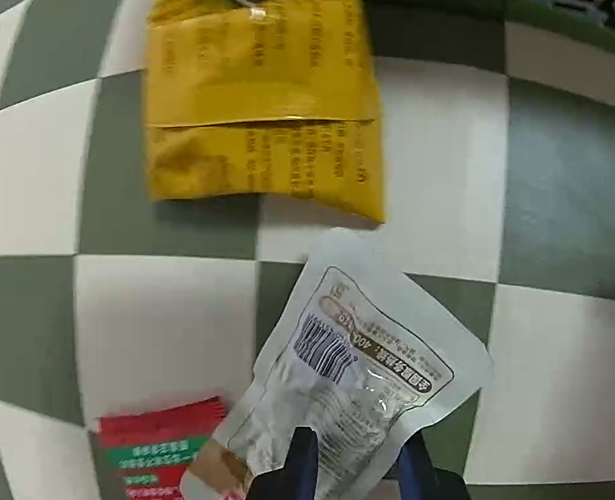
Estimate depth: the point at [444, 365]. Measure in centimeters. about 10.6 centimeters
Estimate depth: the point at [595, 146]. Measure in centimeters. about 10.2 centimeters
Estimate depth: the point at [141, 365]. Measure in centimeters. about 12.7 centimeters
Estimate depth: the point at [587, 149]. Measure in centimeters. about 10.2 centimeters
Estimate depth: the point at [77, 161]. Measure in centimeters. about 13.3 centimeters
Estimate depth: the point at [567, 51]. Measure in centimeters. about 10.3 centimeters
